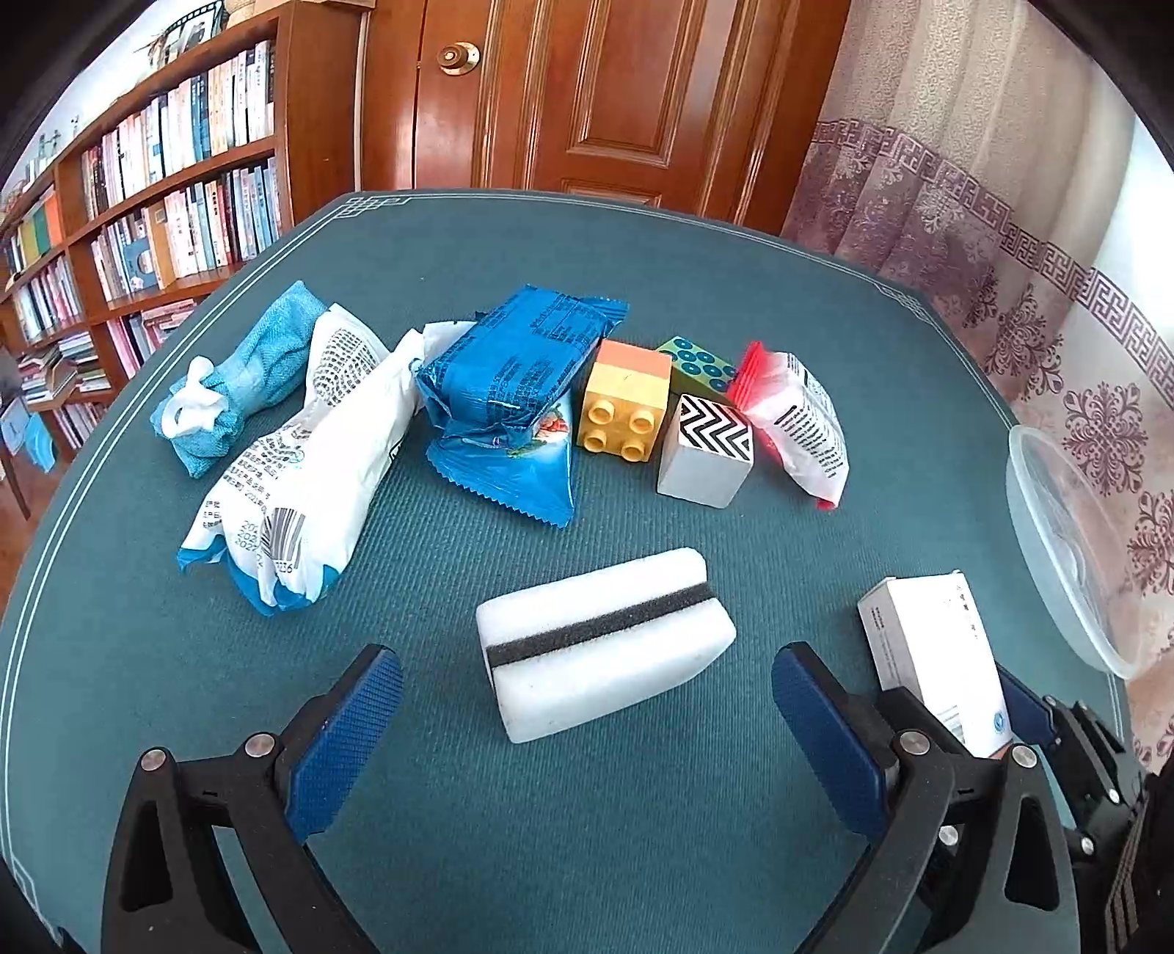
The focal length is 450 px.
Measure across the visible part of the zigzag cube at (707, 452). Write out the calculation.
Actual size: about 4.2 cm
Edges: (696, 502), (720, 402)
Size in the image = sqrt((720 - 696)^2 + (502 - 402)^2) = 103 px
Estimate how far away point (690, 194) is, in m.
0.68
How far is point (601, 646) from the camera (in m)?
0.10
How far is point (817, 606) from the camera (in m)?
0.16
